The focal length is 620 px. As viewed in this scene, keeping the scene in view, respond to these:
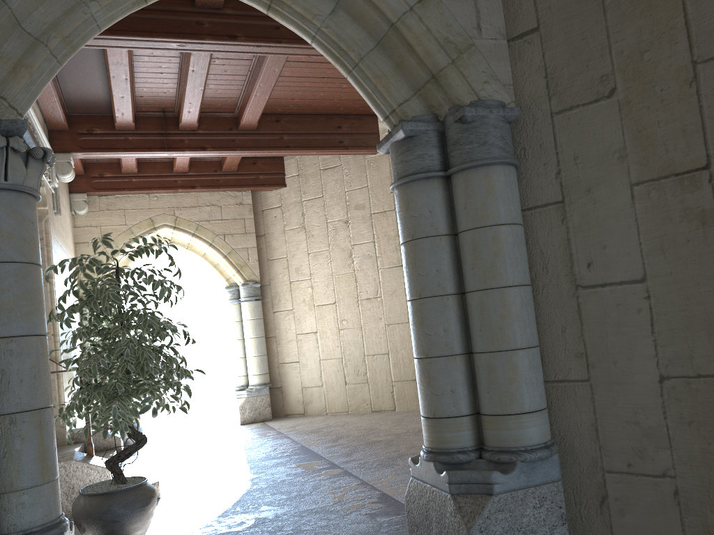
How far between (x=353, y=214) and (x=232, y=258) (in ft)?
5.37

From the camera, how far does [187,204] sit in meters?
7.67

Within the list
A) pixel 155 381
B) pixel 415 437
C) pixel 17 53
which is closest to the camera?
pixel 17 53

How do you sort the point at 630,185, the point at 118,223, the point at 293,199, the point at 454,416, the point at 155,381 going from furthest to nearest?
the point at 293,199, the point at 118,223, the point at 155,381, the point at 454,416, the point at 630,185

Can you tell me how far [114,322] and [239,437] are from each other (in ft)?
12.3

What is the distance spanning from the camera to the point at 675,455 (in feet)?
6.90

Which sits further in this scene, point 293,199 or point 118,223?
point 293,199

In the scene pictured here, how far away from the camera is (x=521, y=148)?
2.45 m

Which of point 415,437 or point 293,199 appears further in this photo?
point 293,199

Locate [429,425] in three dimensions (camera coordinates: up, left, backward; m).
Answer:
(-0.50, -0.28, -2.40)

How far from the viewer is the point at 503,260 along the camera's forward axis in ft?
7.47

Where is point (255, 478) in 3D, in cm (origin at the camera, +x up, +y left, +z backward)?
(-131, 73, -443)

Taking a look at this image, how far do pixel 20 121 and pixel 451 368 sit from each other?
66.6 inches

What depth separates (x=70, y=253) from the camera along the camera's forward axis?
671 centimetres

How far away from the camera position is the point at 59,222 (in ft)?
19.6

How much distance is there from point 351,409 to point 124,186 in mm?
3810

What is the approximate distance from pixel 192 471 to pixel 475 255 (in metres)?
3.55

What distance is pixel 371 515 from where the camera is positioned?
10.6 feet

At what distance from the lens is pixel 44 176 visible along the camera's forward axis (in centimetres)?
515

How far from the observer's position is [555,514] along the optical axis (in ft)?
7.35

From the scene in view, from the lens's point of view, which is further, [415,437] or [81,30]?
[415,437]

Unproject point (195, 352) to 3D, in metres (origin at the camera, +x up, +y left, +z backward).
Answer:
(-0.86, 2.44, -9.34)

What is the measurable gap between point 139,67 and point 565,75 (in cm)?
393
